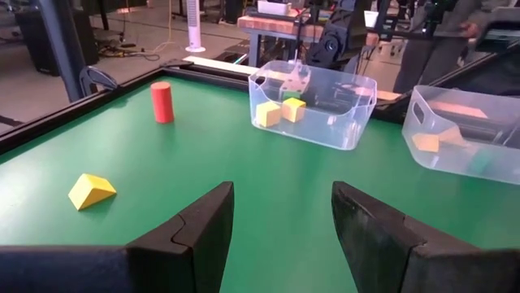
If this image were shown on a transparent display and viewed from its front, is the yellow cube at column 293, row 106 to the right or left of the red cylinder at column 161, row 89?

right

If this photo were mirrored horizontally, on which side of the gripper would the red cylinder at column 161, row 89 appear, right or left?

right

